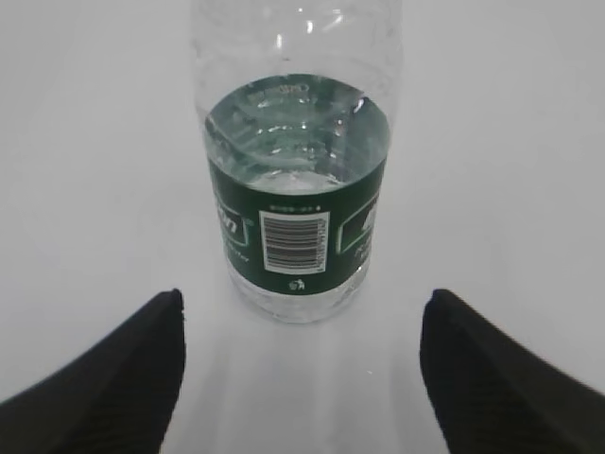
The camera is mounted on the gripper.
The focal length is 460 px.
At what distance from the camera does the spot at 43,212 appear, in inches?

9 inches

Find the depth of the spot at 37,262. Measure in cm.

21 centimetres

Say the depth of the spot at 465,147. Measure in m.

0.27 metres

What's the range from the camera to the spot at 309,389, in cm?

17 centimetres

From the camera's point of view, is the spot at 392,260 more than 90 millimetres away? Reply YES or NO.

YES

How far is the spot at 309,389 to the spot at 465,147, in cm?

17 centimetres

